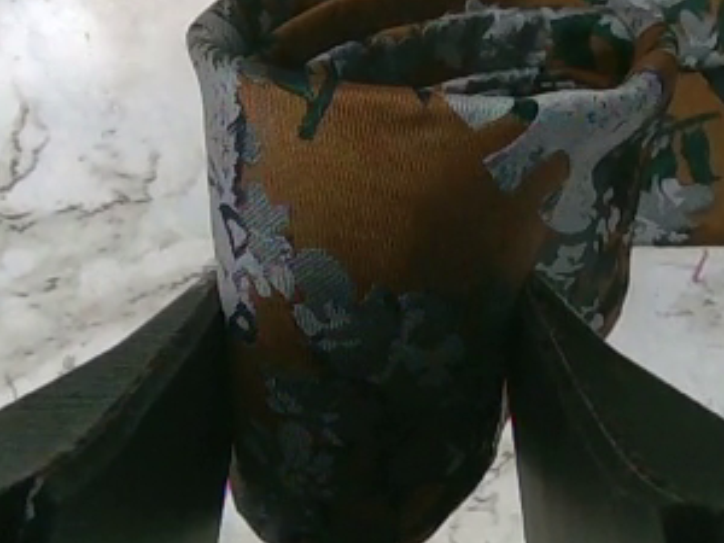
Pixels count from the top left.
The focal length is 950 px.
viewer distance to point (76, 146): 0.223m
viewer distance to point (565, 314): 0.122m
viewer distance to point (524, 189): 0.121m
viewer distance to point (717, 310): 0.218m
